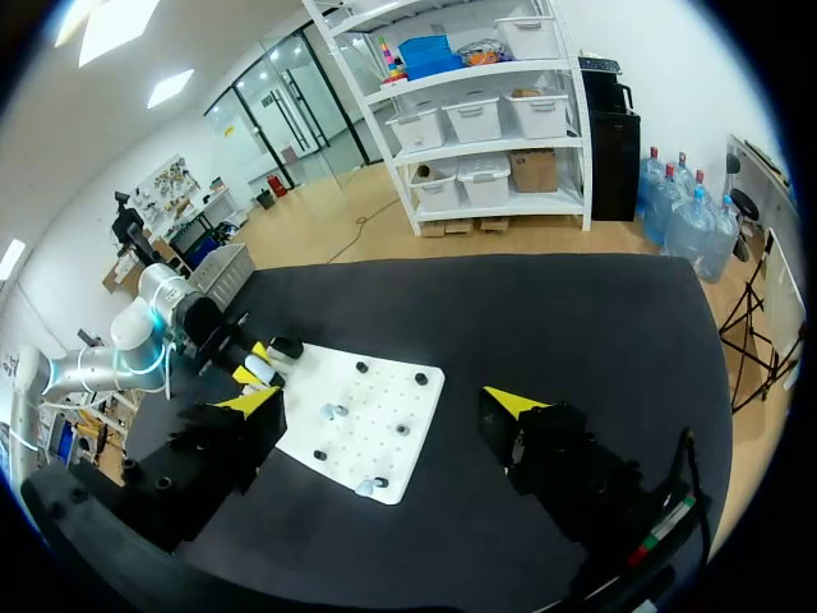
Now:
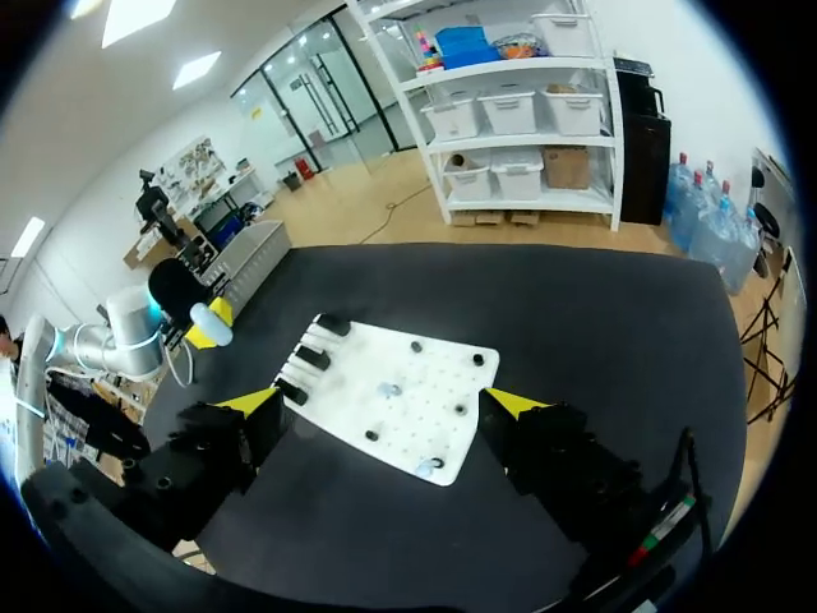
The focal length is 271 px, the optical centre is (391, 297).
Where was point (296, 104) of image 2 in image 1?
[268, 120]
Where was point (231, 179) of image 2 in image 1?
[206, 198]
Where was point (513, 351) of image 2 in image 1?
[462, 368]
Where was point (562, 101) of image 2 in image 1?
[527, 105]
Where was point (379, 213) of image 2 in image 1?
[350, 228]
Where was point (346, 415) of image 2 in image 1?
[298, 435]
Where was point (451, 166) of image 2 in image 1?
[417, 178]
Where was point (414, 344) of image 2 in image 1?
[359, 364]
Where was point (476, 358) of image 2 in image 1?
[419, 377]
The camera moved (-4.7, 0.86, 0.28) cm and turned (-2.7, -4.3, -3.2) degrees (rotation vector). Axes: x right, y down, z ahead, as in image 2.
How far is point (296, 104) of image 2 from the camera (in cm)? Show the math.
In image 1: (268, 120)
Lens distortion: too large to triangulate
Estimated depth ≈ 322.6 cm
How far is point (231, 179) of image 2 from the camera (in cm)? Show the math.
In image 1: (206, 198)
Lens distortion: too large to triangulate
Estimated depth ≈ 356.4 cm
